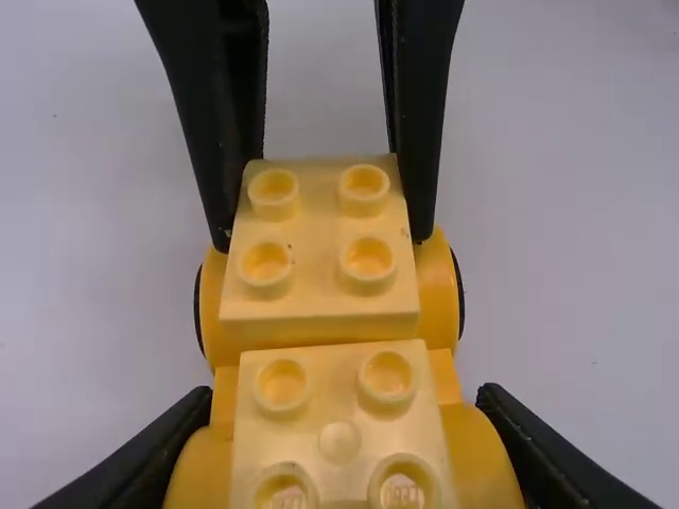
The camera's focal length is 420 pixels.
Q: The studded brick at <340, 451> — depth in cm?
A: Approx. 5.9 centimeters
Q: Let me know whether the spot at pixel <294, 84> is farther from the camera than 50 centimeters. (Y/N)
A: N
Q: How far off is the spot at pixel <354, 295> from whoever took this picture in cm?
A: Approx. 6.9 centimeters
Q: does the spot at pixel <157, 301> sit further than 20 centimeters away from the lens
(Y/N)
A: N
Q: Quick one: depth of the spot at pixel <218, 85> in cm?
A: Approx. 7.0 centimeters
Q: Estimate how far from the lens the spot at pixel <290, 141> is. (in cm)
A: Approx. 16.8 centimeters
Q: How far away from the viewer does the spot at pixel <224, 487> sit in cm?
A: Approx. 6.0 centimeters
Q: Any idea how far the studded brick at <340, 451> is from the spot at pixel <294, 84> in cm?
A: Approx. 17.5 centimeters
